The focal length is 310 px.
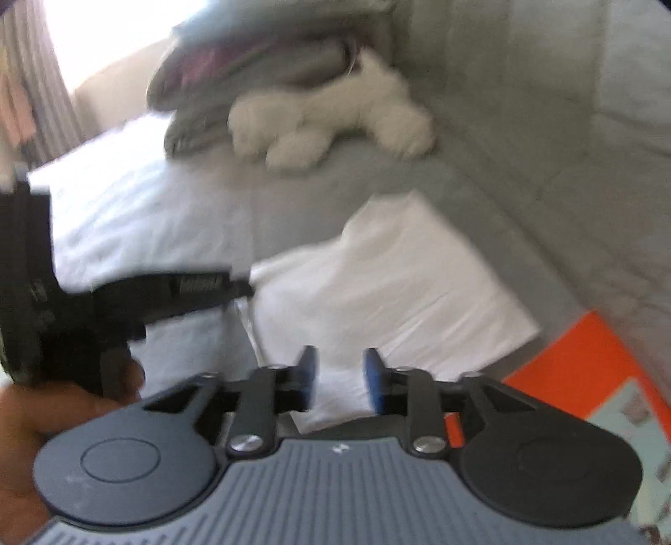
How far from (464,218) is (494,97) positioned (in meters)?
0.20

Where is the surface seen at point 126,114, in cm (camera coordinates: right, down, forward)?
(-168.8, -130.5, 179.6)

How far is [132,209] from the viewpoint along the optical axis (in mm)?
392

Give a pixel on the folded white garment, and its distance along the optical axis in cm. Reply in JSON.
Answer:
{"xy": [390, 294], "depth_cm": 20.7}

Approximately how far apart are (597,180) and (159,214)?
1.623 ft

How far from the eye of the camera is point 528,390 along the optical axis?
0.502ft

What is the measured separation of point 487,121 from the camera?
301mm

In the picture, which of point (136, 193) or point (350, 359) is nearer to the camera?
point (350, 359)

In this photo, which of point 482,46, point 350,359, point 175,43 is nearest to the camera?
point 350,359

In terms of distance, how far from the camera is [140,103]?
1781mm

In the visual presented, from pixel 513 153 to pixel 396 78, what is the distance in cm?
21.5

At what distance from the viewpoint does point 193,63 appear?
0.45m

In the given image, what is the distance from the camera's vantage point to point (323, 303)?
0.21m

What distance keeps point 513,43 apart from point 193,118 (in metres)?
0.58

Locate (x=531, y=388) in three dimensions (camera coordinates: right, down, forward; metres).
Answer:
(0.116, 0.067, 0.153)

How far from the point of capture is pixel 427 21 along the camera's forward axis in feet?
1.25

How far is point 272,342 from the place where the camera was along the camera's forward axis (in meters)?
0.20

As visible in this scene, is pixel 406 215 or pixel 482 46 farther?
pixel 482 46
